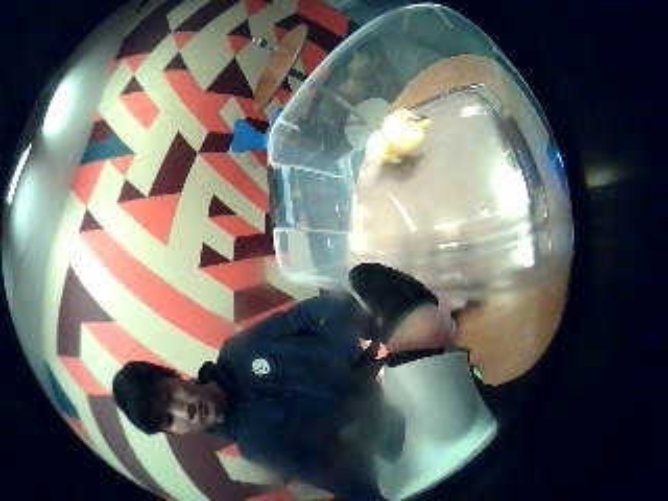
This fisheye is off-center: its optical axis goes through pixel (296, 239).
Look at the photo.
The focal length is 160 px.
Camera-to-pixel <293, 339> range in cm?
49.6
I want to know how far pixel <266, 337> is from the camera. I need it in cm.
50.3
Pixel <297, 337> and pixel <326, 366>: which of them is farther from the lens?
pixel <297, 337>
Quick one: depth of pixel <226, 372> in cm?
38.5
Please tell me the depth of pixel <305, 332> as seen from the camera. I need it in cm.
52.0
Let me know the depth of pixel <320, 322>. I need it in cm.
52.9
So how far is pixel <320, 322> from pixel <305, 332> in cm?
6.4
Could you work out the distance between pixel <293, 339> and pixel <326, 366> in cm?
14.3
